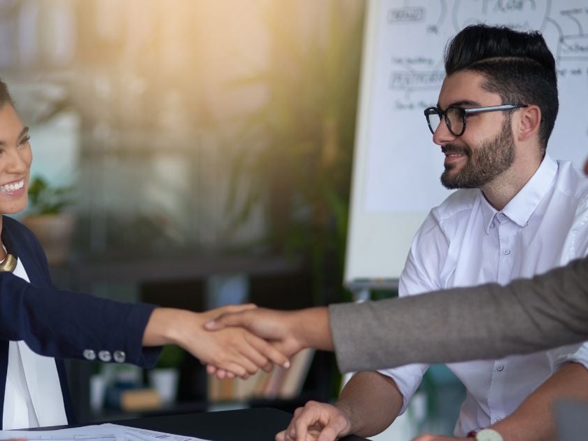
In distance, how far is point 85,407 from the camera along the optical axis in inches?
145

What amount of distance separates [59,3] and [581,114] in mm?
2590

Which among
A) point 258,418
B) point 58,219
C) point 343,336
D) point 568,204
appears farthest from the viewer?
point 58,219

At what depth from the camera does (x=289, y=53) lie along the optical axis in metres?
4.61

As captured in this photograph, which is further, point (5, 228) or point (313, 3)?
point (313, 3)

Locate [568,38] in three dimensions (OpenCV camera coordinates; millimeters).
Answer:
(988, -657, 3182)

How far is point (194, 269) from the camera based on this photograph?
430cm

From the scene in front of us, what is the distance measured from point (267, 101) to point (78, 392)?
1.80m

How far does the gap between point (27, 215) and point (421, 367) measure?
2.42 metres

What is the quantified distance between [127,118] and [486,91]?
8.76ft

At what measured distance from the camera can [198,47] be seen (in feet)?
15.1

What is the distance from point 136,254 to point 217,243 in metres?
0.46

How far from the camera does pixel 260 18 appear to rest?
4.69 metres

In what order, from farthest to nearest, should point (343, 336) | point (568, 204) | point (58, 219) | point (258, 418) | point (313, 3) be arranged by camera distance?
1. point (313, 3)
2. point (58, 219)
3. point (568, 204)
4. point (258, 418)
5. point (343, 336)

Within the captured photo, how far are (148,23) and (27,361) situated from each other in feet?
9.41

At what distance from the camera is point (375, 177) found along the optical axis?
134 inches

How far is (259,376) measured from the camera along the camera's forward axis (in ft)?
14.4

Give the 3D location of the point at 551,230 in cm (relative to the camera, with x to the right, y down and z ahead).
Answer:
(58, 2, 200)

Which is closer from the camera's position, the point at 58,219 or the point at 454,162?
the point at 454,162

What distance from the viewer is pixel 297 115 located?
4.48 m

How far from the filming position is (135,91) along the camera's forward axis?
4466mm

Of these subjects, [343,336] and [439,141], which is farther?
[439,141]

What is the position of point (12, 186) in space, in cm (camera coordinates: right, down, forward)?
(-63, -8, 197)
